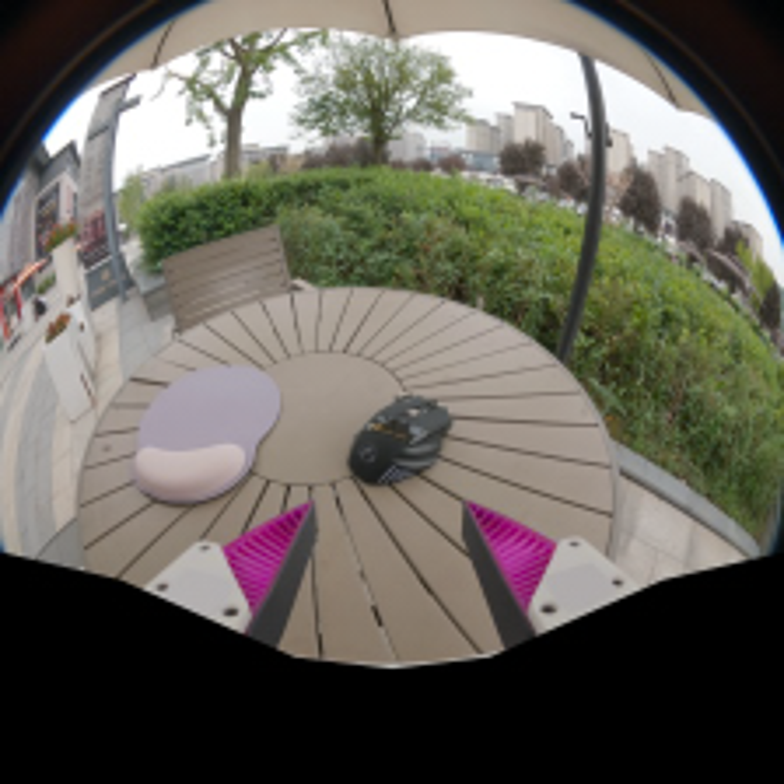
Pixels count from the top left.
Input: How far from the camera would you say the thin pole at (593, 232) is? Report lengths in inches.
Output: About 24 inches.
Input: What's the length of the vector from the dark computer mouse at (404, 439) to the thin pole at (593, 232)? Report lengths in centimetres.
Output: About 78 centimetres.
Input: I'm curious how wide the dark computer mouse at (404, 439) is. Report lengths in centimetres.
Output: About 7 centimetres.
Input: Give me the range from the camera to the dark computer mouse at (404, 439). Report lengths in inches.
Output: About 12 inches.
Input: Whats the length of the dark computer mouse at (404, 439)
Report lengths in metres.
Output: About 0.12 metres.
